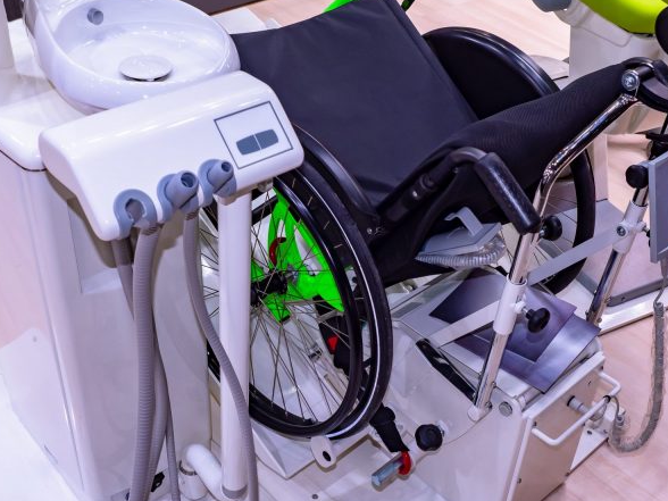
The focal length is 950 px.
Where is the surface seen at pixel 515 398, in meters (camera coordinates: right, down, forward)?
(0.27, 0.22, 1.40)

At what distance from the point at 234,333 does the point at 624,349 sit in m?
1.04

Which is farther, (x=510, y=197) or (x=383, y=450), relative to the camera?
(x=383, y=450)

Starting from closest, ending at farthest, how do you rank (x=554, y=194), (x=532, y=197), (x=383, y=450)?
(x=532, y=197) → (x=383, y=450) → (x=554, y=194)

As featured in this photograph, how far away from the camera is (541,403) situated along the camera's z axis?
1.43 m

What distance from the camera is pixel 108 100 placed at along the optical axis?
1091mm

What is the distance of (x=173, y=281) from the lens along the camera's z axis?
1355 mm

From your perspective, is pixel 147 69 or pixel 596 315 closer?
pixel 147 69

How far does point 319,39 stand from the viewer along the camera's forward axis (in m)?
1.63

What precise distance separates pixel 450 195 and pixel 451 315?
289 mm

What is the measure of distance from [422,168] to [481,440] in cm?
49

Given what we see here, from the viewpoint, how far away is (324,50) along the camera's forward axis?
162cm

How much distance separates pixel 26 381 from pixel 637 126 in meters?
1.34

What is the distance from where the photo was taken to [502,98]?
5.36ft

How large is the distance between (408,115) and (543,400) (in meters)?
0.53

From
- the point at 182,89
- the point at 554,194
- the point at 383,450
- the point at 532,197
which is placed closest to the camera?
the point at 182,89

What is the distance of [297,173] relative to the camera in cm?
126

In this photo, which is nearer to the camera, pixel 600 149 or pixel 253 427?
pixel 253 427

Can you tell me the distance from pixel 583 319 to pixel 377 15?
2.11 feet

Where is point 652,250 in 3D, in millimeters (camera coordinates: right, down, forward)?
(431, 0, 1270)

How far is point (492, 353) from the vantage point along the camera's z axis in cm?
131

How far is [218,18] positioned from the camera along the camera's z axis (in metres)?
2.75

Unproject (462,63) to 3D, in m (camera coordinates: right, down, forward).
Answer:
(0.23, -0.33, 1.68)
